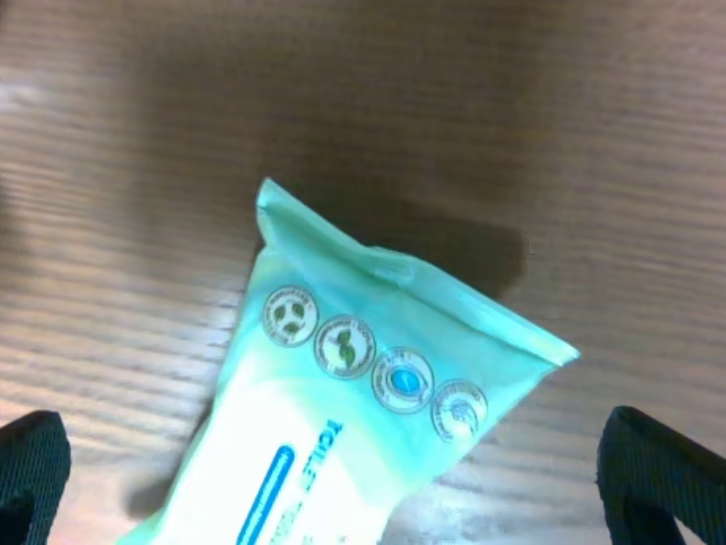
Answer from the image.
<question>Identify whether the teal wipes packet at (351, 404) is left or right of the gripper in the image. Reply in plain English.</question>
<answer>The side of the gripper that the teal wipes packet at (351, 404) is on is the right.</answer>
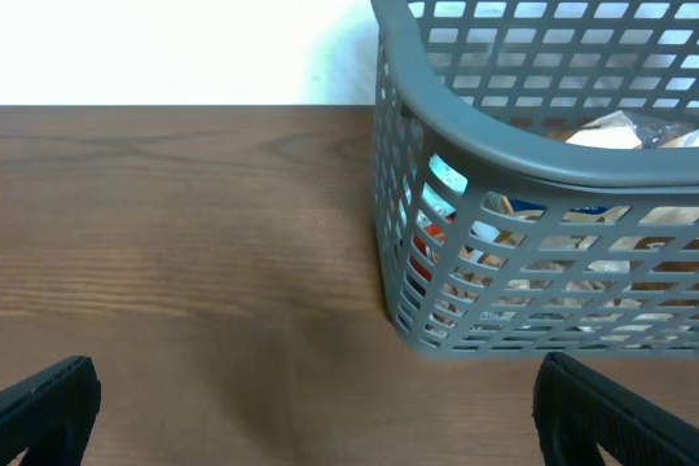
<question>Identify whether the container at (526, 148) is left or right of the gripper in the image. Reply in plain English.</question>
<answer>The side of the gripper that the container at (526, 148) is on is the right.</answer>
